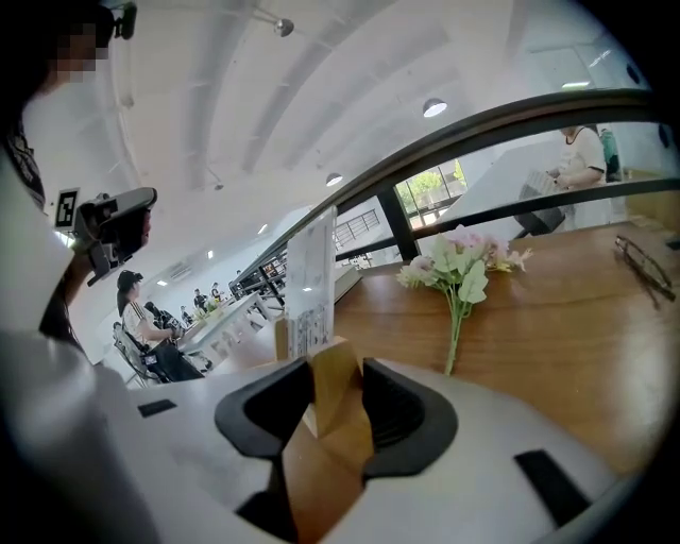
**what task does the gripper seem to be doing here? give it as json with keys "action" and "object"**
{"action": "gripping or positioning", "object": "wooden stand holding a clear upright sign"}

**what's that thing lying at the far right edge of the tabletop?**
a pair of glasses

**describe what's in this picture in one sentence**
a fisheye view of a black-jawed gripper at a wooden stand with a clear sign on a brown table, with a sprig of pale pink flowers and some glasses nearby and people in a bright white room behind.

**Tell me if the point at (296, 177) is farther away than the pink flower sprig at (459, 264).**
Yep

